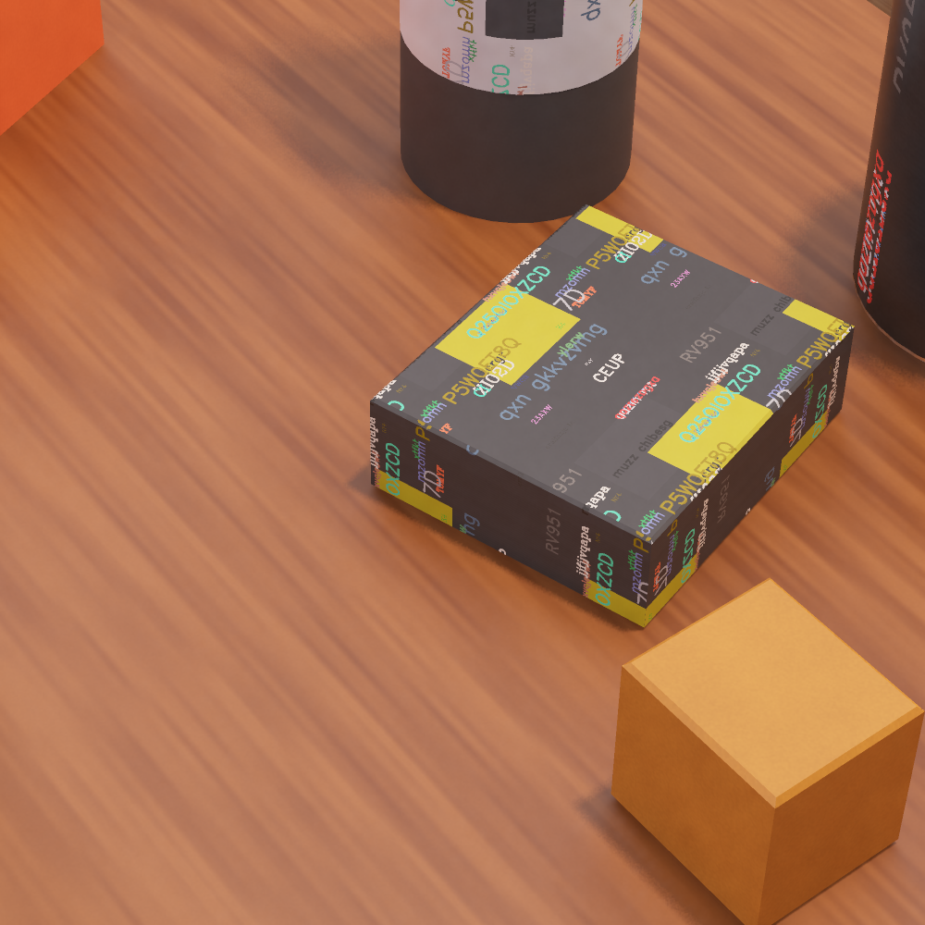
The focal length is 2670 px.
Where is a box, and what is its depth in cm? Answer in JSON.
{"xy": [610, 411], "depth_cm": 58.4}
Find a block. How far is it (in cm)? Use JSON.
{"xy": [763, 753], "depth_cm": 49.7}
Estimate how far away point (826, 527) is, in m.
0.598
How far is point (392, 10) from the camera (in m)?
0.737
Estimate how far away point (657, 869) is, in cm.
53.0
